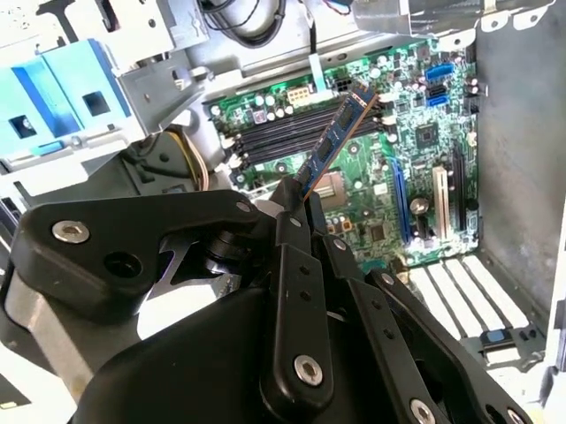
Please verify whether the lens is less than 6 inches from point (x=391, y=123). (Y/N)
N

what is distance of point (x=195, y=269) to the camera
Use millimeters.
105 millimeters

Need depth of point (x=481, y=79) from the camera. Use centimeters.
31.1 centimeters

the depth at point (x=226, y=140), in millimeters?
327 millimeters

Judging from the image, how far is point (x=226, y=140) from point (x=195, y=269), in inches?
9.4 inches

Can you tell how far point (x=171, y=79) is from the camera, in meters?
0.259 meters

